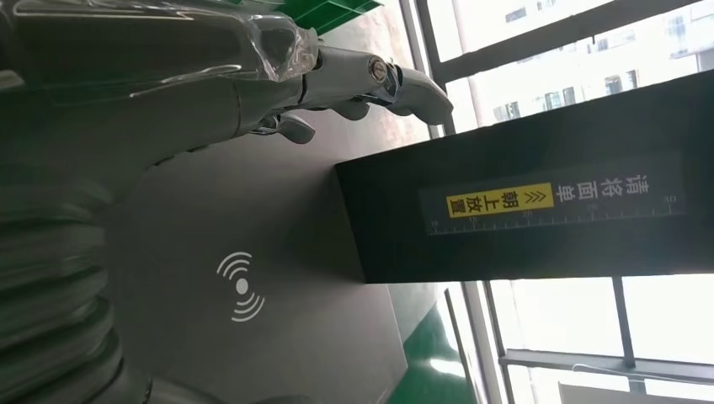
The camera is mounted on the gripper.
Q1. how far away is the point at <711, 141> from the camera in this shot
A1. 24.5 centimetres

